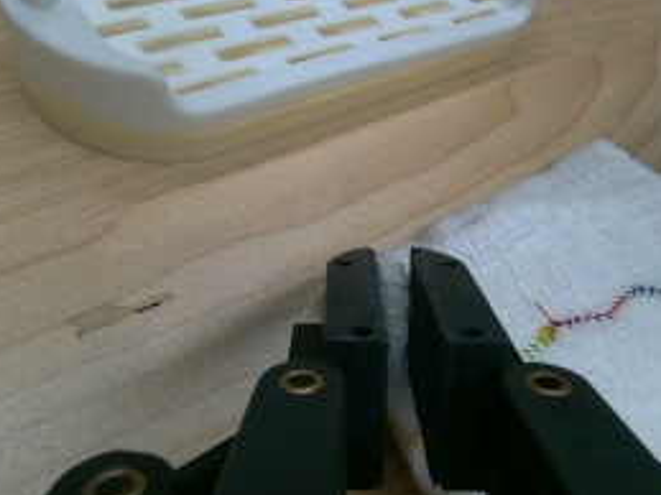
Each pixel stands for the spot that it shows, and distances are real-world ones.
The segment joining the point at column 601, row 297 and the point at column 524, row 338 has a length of 3 centimetres.
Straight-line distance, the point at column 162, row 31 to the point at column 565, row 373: 12 centimetres.
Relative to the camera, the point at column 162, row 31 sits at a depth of 14 centimetres.
